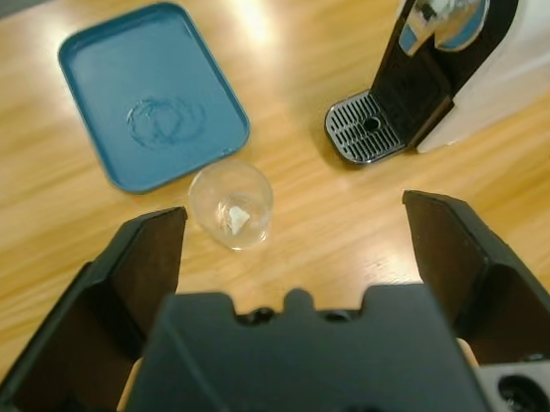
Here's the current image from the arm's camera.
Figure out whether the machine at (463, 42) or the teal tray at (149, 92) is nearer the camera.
machine
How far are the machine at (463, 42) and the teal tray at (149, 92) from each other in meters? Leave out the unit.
0.33
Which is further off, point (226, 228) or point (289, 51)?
point (289, 51)
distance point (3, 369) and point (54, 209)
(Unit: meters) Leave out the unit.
0.17
